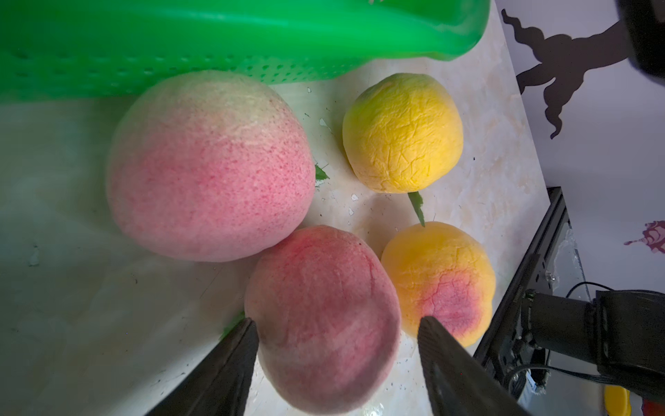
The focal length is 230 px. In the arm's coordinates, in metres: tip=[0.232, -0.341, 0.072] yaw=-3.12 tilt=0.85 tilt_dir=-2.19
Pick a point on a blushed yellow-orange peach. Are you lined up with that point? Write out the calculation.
Blushed yellow-orange peach: pixel (435, 262)
Where the gripper would land if it went straight down: (334, 332)
Error right in the picture ≈ 0.073 m
Error up in the picture ≈ 0.023 m
Picture right, in the arm's axes = (cos(yaw), sin(yaw)) = (cos(-3.12), sin(-3.12)) = (-1.000, -0.022)
Picture up, in the arm's axes = (-sin(yaw), cos(yaw)) = (0.022, -1.000)
Move = error right · picture right + error up · picture up = 0.073 · (-1.000, -0.022) + 0.023 · (0.022, -1.000) = (-0.072, -0.025) m
Target = tip + move = (0.232, -0.341) + (-0.072, -0.025) = (0.160, -0.366) m
Length of the move = √((-0.072)² + (-0.025)²) = 0.076 m
Lined up (within 0.02 m)? 0.076 ≥ 0.02, so no
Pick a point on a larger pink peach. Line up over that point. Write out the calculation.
Larger pink peach: pixel (211, 168)
Where the gripper would land if it went straight down: (334, 332)
Error right in the picture ≈ -0.050 m
Error up in the picture ≈ 0.054 m
Picture right, in the arm's axes = (cos(yaw), sin(yaw)) = (cos(-3.12), sin(-3.12)) = (-1.000, -0.022)
Picture up, in the arm's axes = (-sin(yaw), cos(yaw)) = (0.022, -1.000)
Move = error right · picture right + error up · picture up = -0.050 · (-1.000, -0.022) + 0.054 · (0.022, -1.000) = (0.051, -0.053) m
Target = tip + move = (0.232, -0.341) + (0.051, -0.053) = (0.283, -0.394) m
Length of the move = √(0.051² + (-0.053)²) = 0.074 m
Lined up before moving (within 0.02 m)? 0.074 ≥ 0.02, so no
